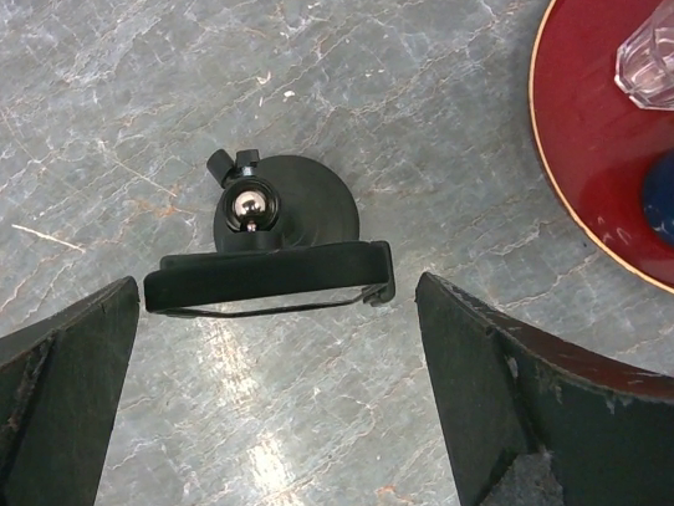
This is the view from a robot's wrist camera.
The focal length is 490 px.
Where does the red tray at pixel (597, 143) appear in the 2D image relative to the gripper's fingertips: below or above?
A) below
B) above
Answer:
B
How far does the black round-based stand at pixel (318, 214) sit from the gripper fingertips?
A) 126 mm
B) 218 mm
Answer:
B
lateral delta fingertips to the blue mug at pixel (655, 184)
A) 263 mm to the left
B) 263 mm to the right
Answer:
B
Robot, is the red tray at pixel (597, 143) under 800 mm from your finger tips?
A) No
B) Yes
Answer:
B
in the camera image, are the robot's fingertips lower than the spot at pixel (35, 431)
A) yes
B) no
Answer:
B
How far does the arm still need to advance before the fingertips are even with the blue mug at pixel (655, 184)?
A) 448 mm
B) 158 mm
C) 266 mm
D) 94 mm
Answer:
B
